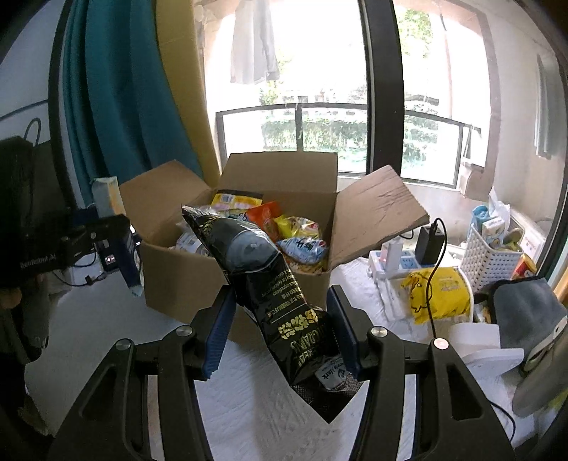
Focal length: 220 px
Query: How far away from the viewer does the black snack bag at (259, 280) sit (cm)?
Result: 10.6 centimetres
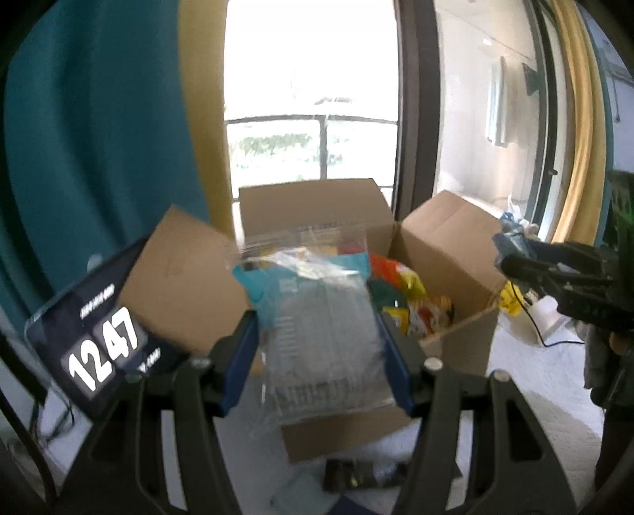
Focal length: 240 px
Query: How far away from the viewer does the open cardboard box at (455, 258) sit (cm)?
Result: 30.0 centimetres
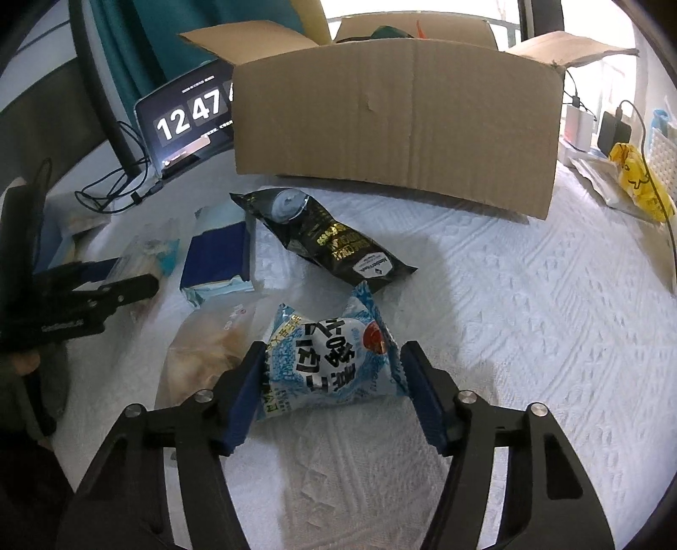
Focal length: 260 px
Query: How far away from the viewer does the surface at (404, 439) sit (cm)?
Result: 9.8 centimetres
